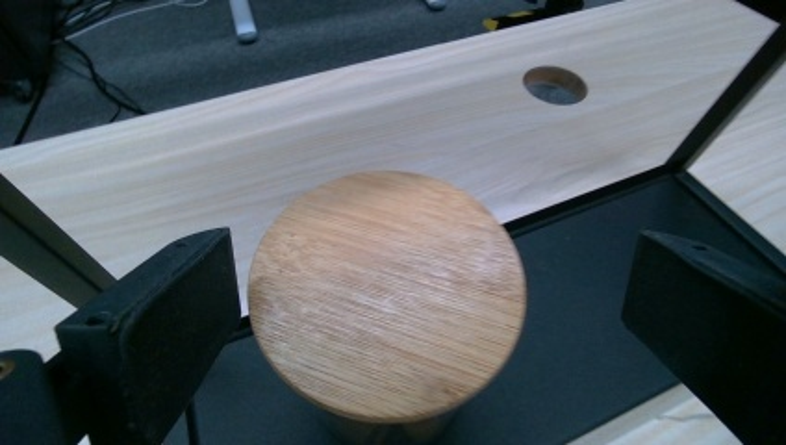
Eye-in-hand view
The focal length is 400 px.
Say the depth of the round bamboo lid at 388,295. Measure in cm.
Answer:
approx. 10 cm
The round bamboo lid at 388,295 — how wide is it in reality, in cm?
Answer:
approx. 7 cm
